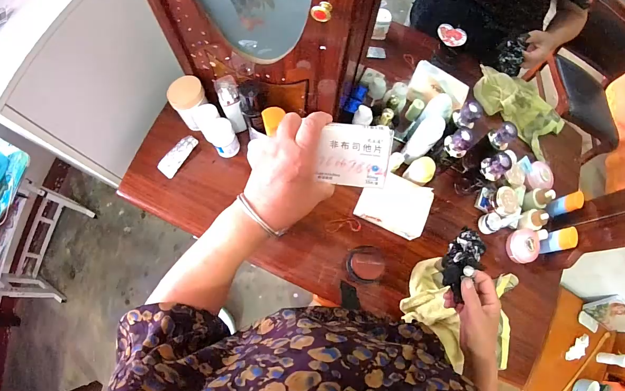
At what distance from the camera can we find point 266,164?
13.47 inches

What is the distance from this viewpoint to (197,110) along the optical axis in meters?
0.62

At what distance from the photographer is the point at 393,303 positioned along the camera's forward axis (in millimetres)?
635

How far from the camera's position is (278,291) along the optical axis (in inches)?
52.23

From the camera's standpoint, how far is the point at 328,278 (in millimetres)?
630

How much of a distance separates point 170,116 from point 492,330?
0.79 meters

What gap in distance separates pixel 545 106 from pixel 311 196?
2.739ft

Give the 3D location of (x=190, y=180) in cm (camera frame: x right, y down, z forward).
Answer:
(-26.6, -4.0, 68.1)

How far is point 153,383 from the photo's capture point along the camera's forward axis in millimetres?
206

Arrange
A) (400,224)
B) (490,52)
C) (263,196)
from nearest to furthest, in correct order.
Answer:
1. (263,196)
2. (400,224)
3. (490,52)

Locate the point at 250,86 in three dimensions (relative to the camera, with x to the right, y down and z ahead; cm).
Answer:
(-10.8, -19.9, 55.6)

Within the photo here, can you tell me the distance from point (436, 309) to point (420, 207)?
20.3 centimetres

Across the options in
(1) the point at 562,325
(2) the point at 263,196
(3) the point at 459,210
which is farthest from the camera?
(1) the point at 562,325

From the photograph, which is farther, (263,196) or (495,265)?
(495,265)

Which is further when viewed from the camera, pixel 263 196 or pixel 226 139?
pixel 226 139

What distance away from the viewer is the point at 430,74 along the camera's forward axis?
675 millimetres

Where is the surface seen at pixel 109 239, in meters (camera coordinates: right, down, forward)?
(-1.007, 0.175, 1.383)

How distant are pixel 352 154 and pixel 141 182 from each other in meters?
0.53

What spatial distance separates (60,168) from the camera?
134.0 cm

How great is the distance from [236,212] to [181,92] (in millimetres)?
389

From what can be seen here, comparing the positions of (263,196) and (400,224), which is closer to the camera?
(263,196)

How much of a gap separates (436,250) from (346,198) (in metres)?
0.22

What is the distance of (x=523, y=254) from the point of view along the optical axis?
2.019ft
